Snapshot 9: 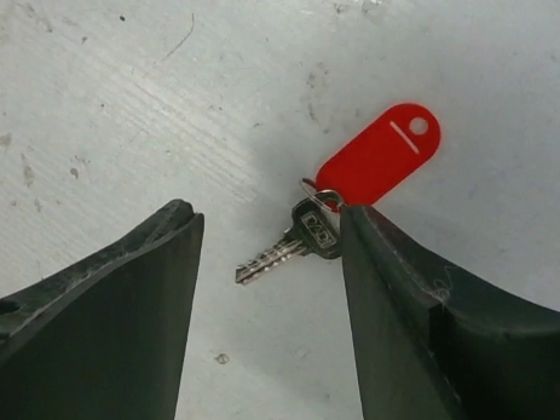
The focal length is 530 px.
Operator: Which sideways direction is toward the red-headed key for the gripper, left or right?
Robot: Right.
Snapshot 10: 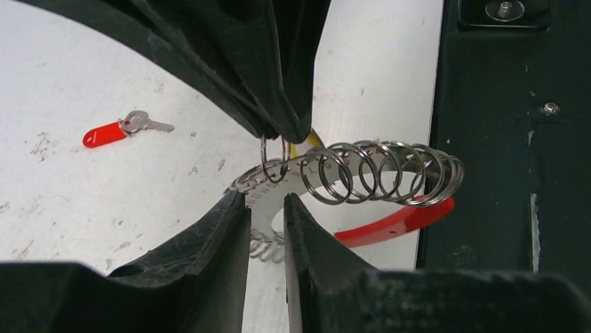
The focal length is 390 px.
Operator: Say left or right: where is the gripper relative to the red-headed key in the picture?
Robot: Right.
